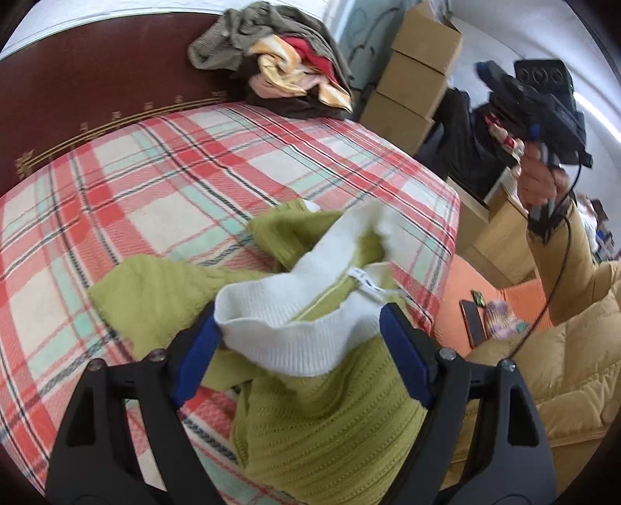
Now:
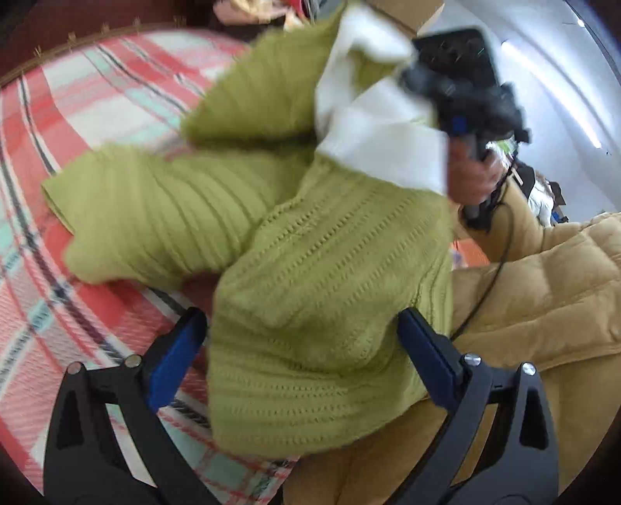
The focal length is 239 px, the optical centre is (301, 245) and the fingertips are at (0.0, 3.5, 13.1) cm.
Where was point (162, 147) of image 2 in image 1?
[222, 254]
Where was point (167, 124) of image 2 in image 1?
[224, 228]
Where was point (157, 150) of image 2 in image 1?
[217, 258]
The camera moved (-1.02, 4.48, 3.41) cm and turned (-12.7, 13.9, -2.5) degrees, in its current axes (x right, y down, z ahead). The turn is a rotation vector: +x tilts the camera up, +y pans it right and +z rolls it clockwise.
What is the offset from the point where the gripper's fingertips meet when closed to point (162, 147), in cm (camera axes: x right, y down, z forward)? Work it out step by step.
In image 1: (222, 254)
Lens distortion: too large to triangulate
Depth by eye ≈ 18.5 cm
Right of the camera ≈ -13.1 cm
Down from the camera ≈ -9.2 cm
From the fingertips = (right, down, depth) - fingertips = (-13.1, -9.2, 18.5) - (0.0, 3.5, 13.1) = (-13.1, -12.7, 5.4) cm
Would closing now pinch that exact spot? no
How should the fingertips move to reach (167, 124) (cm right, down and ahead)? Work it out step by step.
In image 1: (224, 228)
Lens distortion: too large to triangulate
Depth by eye ≈ 20.2 cm
Right of the camera ≈ -14.3 cm
Down from the camera ≈ -12.9 cm
From the fingertips = (right, down, depth) - fingertips = (-14.3, -12.9, 20.2) - (0.0, 3.5, 13.1) = (-14.3, -16.4, 7.1) cm
Would closing now pinch that exact spot? no
